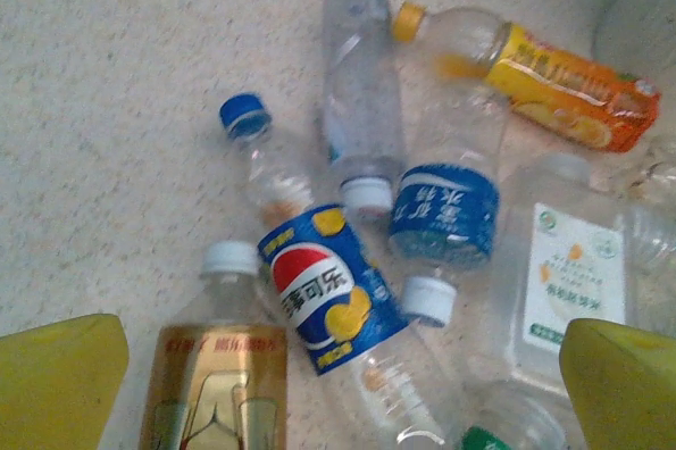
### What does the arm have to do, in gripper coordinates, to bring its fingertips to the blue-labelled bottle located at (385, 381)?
Right 2.1 cm, then down 11.2 cm, then forward 7.8 cm

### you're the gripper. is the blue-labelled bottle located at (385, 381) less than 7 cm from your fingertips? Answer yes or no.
No

